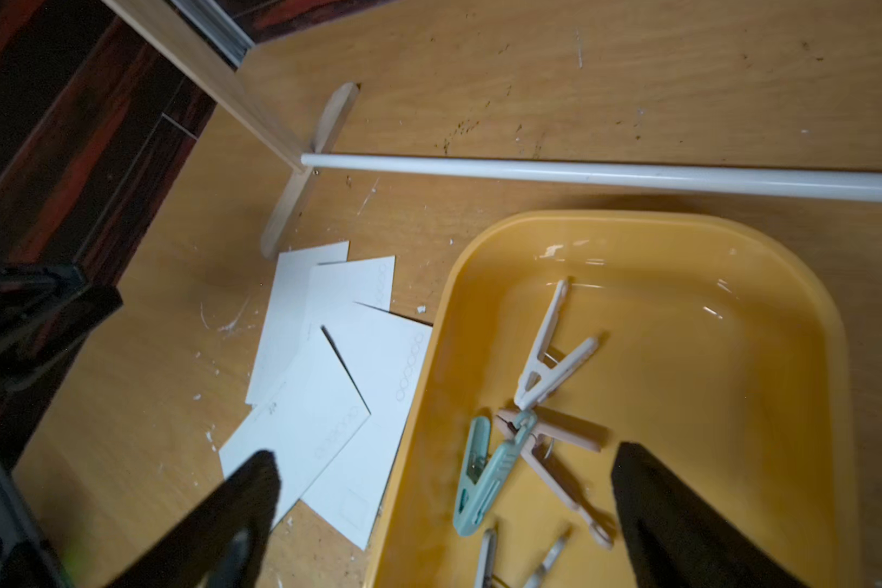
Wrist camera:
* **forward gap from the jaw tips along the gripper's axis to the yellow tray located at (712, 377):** 8.1 centimetres
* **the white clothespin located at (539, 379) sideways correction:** 6.0 centimetres right
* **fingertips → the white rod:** 23.1 centimetres
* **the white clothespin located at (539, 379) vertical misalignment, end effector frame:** 7.4 centimetres down
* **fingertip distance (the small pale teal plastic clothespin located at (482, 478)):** 12.4 centimetres
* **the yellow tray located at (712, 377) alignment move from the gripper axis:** 13.9 centimetres right / 4.6 centimetres down
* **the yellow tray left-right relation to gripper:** Right
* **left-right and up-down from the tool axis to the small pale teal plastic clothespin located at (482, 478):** 2.2 centimetres right / 10.2 centimetres down
